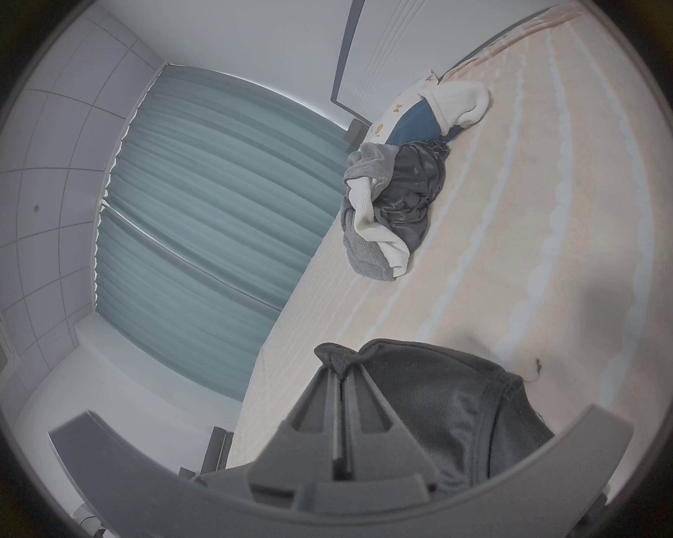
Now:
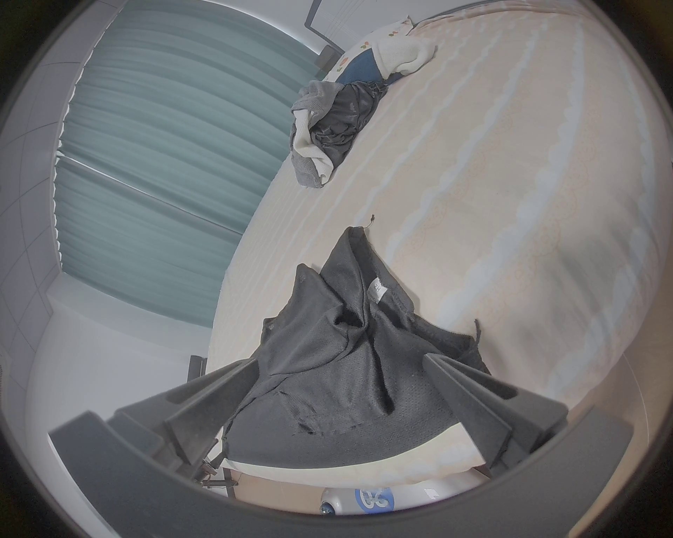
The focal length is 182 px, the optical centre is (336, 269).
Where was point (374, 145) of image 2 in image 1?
[477, 222]
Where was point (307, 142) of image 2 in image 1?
[369, 221]
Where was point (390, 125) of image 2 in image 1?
[490, 191]
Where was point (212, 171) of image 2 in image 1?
[252, 246]
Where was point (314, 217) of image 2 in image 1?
[392, 331]
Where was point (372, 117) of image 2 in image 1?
[445, 183]
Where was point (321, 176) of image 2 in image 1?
[394, 267]
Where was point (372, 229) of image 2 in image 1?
[541, 389]
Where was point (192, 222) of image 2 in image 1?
[231, 294]
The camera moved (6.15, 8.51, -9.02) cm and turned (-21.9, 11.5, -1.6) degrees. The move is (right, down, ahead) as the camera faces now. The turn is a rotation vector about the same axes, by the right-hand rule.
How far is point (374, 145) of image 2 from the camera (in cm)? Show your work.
Match in image 1: (477, 222)
Lens distortion: too large to triangulate
Depth ≈ 25.0 cm
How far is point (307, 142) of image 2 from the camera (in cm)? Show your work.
Match in image 1: (369, 221)
Lens distortion: too large to triangulate
Depth ≈ 30.2 cm
